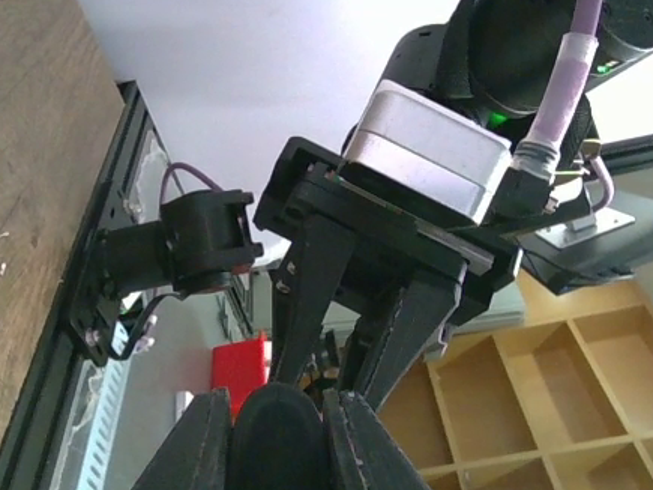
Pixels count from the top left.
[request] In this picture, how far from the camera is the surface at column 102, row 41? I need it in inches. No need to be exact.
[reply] It's about 28 inches away.
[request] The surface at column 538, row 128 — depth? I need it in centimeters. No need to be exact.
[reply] I'd estimate 18 centimeters.
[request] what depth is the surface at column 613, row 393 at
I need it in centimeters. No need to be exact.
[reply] 376 centimeters.
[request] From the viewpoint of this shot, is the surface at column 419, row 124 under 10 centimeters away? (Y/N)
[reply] N
